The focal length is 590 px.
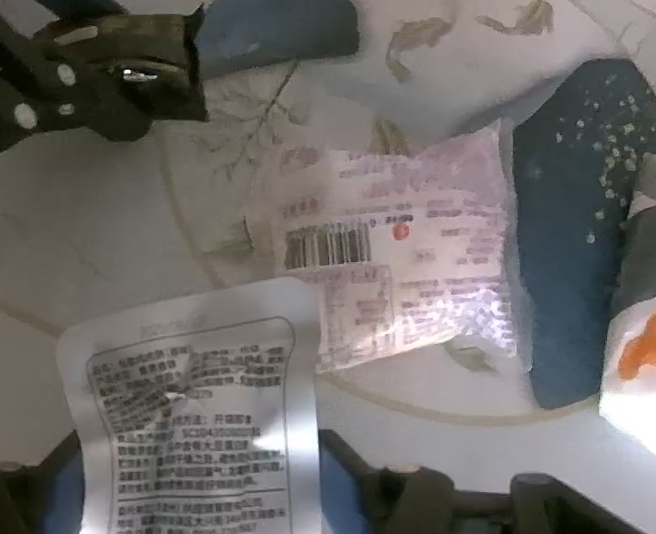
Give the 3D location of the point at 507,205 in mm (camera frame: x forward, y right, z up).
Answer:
(180, 55, 19)

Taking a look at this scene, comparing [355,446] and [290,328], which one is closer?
[290,328]

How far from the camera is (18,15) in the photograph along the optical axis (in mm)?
235

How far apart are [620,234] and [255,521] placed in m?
0.188

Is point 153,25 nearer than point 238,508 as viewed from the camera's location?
No

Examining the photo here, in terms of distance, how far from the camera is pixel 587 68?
258 millimetres

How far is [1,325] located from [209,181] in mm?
91

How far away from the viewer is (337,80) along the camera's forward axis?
9.32 inches

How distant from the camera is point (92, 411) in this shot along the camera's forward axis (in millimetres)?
105

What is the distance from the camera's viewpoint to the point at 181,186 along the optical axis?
8.38 inches

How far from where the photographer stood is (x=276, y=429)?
0.357 feet

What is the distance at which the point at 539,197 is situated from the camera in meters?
0.226

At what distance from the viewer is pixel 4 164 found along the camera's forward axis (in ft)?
0.679

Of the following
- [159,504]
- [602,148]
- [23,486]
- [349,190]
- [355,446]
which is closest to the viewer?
[23,486]

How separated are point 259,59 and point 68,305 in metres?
0.124

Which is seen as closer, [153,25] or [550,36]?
[153,25]

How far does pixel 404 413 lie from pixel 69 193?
0.463 ft

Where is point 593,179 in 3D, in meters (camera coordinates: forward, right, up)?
(0.234, 0.112, 0.036)

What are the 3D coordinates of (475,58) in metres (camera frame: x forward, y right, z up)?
(0.250, 0.067, 0.090)

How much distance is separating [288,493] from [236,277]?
10.6cm

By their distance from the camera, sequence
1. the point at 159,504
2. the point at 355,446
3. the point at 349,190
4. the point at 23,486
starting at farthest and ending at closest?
1. the point at 355,446
2. the point at 349,190
3. the point at 159,504
4. the point at 23,486

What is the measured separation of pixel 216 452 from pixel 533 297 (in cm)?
14.2

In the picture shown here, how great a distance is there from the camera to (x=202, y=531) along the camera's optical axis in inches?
4.05
